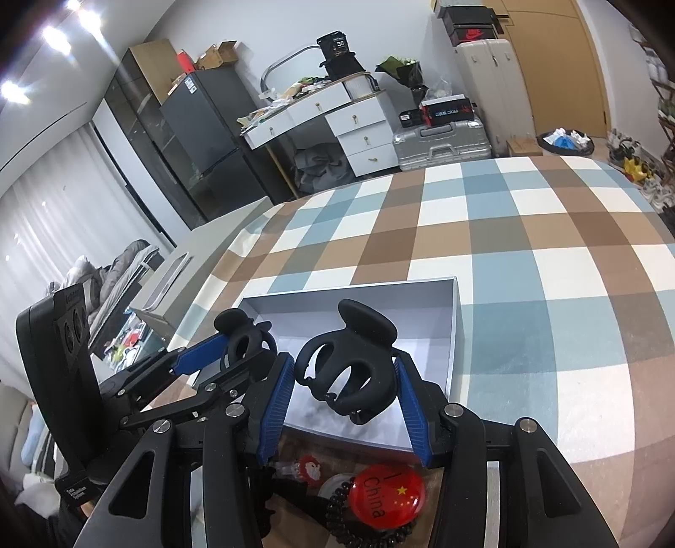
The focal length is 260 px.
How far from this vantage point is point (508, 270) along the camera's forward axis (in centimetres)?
20.2

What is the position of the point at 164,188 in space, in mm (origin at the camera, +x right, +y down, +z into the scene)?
(-1914, -1104, 2087)

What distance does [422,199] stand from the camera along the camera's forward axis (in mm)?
350

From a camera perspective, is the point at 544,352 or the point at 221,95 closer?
the point at 544,352

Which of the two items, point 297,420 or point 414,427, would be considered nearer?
point 414,427

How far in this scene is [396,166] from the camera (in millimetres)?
1447

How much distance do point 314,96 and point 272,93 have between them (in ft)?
1.389

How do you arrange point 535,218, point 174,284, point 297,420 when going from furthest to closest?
point 174,284
point 535,218
point 297,420

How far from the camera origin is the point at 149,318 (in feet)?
1.525

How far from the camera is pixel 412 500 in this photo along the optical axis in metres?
0.106

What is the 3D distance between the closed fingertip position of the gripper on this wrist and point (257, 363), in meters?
0.061

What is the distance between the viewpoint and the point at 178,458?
0.187 feet

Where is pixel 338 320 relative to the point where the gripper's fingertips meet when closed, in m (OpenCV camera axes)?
(-0.007, -0.014, 0.078)

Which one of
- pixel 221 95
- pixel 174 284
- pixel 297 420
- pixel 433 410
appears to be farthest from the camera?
pixel 221 95

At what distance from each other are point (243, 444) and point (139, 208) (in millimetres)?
3655

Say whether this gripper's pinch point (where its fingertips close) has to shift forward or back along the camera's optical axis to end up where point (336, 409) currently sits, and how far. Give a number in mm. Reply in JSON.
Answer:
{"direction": "back", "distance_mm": 22}

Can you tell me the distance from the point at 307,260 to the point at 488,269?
236 millimetres

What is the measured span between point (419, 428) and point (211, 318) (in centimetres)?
37.3

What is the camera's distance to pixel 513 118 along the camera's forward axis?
36.11 inches

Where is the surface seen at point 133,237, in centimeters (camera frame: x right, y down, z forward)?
(-260.4, -68.5, 235.6)

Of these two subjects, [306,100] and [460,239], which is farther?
[306,100]

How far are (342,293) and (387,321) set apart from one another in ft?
0.221

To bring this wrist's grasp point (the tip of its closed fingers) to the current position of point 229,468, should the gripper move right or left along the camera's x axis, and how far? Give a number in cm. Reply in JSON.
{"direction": "left", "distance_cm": 3.1}

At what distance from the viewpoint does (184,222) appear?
7.970 ft

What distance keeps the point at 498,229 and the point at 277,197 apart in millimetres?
1912

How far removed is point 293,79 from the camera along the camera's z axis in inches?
55.99

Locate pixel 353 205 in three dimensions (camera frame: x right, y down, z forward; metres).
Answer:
(0.013, -0.150, 0.428)
